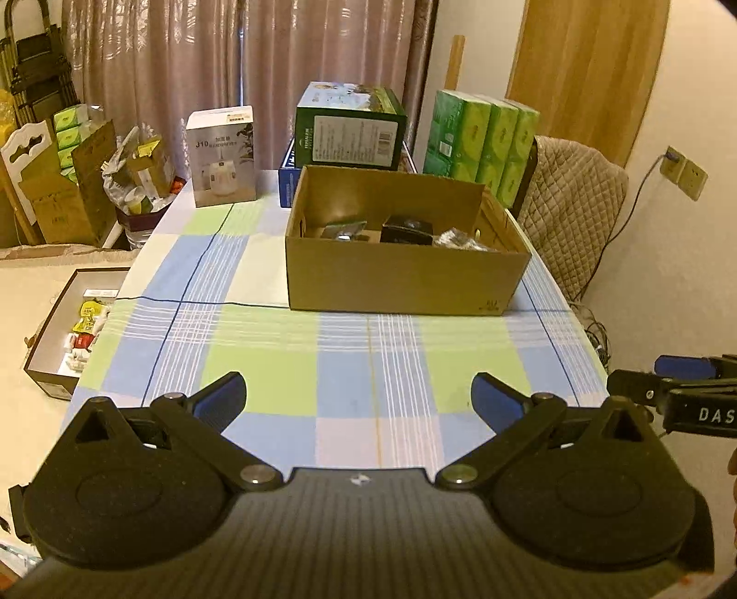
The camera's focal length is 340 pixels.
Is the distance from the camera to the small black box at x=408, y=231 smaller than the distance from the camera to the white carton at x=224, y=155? yep
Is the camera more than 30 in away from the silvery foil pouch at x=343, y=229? nope
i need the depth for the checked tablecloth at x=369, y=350 17.9 in
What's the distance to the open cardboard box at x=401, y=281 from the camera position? 18.0 in
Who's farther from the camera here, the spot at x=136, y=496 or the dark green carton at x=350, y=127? the dark green carton at x=350, y=127
